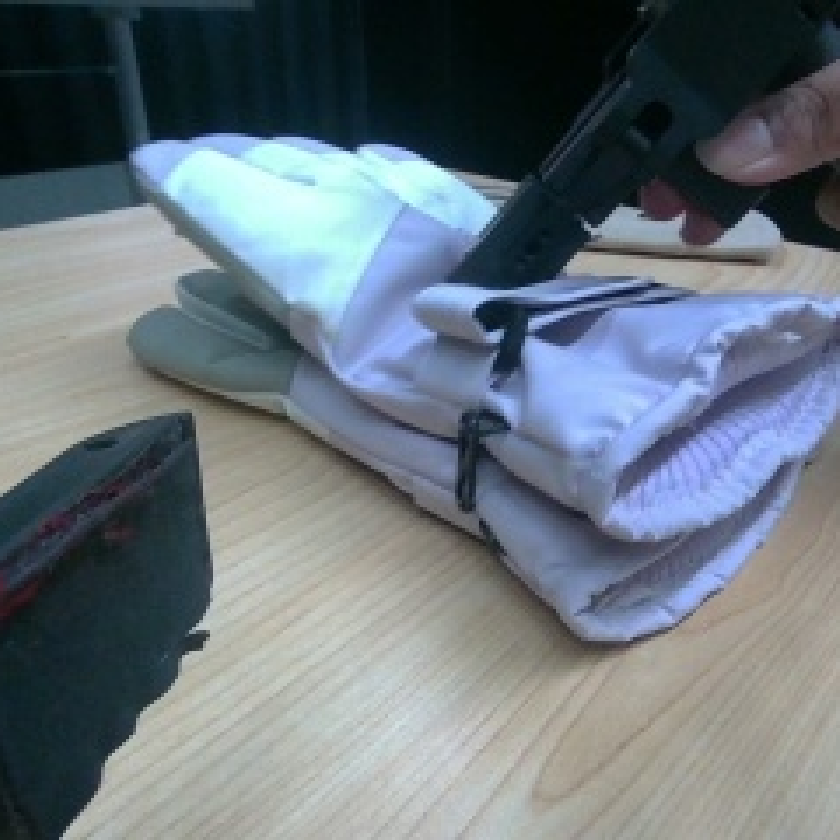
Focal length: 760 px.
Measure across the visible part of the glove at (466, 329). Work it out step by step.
Physical span ≈ 19.8 cm
Opposite edges: (195, 240), (813, 444)
Span in the image = √((813 - 195)² + (444 - 240)²) = 651 px
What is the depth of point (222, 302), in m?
0.281
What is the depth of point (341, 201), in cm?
23.4
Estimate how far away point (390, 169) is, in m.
0.275
